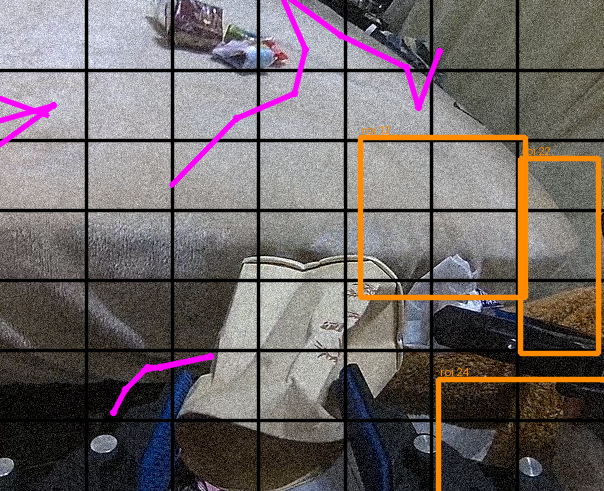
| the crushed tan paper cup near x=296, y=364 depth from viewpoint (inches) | 3.7 |
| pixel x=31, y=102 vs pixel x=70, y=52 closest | pixel x=31, y=102 |
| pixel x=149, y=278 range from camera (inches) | 6.9 |
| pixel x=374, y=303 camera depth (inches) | 5.1 |
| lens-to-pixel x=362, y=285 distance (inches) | 4.9 |
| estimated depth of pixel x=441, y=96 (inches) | 37.2 |
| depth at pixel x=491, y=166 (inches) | 23.8 |
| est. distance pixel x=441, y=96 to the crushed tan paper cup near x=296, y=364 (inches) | 41.6 |
